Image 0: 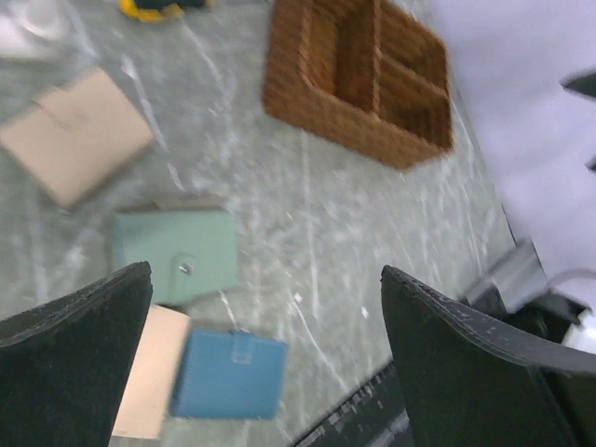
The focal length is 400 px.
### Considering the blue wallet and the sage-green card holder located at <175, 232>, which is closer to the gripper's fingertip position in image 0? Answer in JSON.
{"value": "sage-green card holder"}

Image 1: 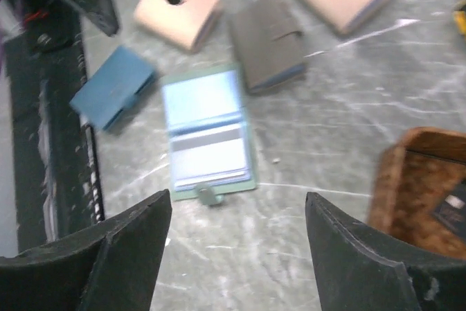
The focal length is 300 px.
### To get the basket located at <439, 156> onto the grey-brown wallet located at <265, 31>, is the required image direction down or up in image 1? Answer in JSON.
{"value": "up"}

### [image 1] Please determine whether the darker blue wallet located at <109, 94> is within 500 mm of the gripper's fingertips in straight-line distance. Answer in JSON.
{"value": true}

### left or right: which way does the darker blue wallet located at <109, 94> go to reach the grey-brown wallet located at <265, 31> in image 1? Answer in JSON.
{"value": "right"}

